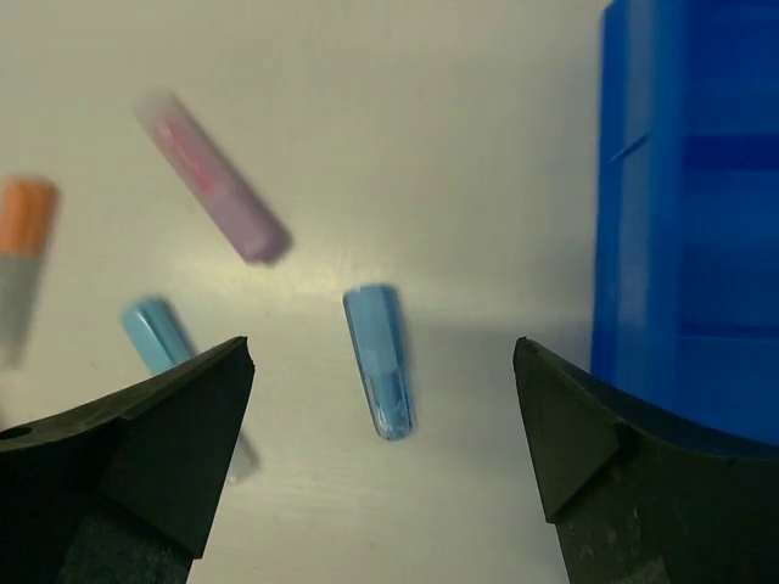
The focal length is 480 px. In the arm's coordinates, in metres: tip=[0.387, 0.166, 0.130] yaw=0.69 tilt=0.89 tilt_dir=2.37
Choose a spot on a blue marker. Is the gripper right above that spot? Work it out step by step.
Blue marker: pixel (371, 304)
Going straight down, the gripper lands at: (421, 325)
Offset right in the picture ≈ -0.027 m
Offset up in the picture ≈ 0.012 m
Picture right, in the arm's axes = (cos(yaw), sin(yaw)) = (cos(0.69), sin(0.69)) = (0.771, 0.637)
Picture up, in the arm's axes = (-sin(yaw), cos(yaw)) = (-0.637, 0.771)
Move = offset right · picture right + offset up · picture up = -0.027 · (0.771, 0.637) + 0.012 · (-0.637, 0.771) = (-0.028, -0.008) m
New position = tip + move = (0.387, 0.166) + (-0.028, -0.008) = (0.359, 0.158) m
Length of the move = √((-0.028)² + (-0.008)²) = 0.029 m
Lined up (within 0.02 m)? 0.029 ≥ 0.02, so no
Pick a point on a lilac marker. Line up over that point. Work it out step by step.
Lilac marker: pixel (245, 219)
Going straight down, the gripper lands at: (421, 325)
Offset right in the picture ≈ -0.099 m
Offset up in the picture ≈ 0.059 m
Picture right, in the arm's axes = (cos(yaw), sin(yaw)) = (cos(0.69), sin(0.69)) = (0.771, 0.637)
Picture up, in the arm's axes = (-sin(yaw), cos(yaw)) = (-0.637, 0.771)
Move = offset right · picture right + offset up · picture up = -0.099 · (0.771, 0.637) + 0.059 · (-0.637, 0.771) = (-0.114, -0.018) m
New position = tip + move = (0.387, 0.166) + (-0.114, -0.018) = (0.273, 0.148) m
Length of the move = √((-0.114)² + (-0.018)²) = 0.115 m
Lined up to begin with (within 0.02 m)? 0.115 ≥ 0.02, so no
